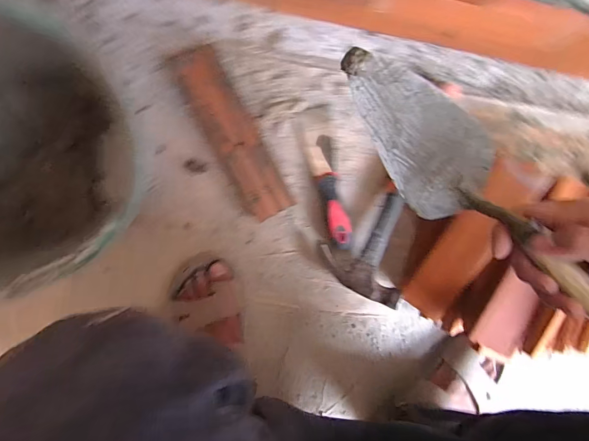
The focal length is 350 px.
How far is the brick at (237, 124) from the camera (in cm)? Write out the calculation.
Edge pixels: (184, 49), (275, 214)
Real size ≈ 25.5 cm
Size in pixels = √((275 − 184)² + (214 − 49)²) = 188 px
Distance from the camera = focal length × real size / size in pixels = 350 × 25.5 / 188 = 47.5 cm
